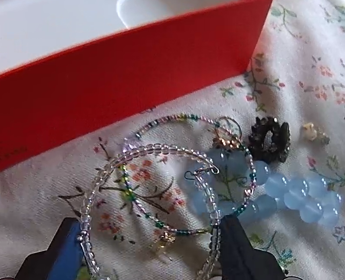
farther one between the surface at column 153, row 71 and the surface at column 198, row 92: The surface at column 198, row 92
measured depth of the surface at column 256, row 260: 88 millimeters
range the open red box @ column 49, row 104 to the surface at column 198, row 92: 84 millimeters
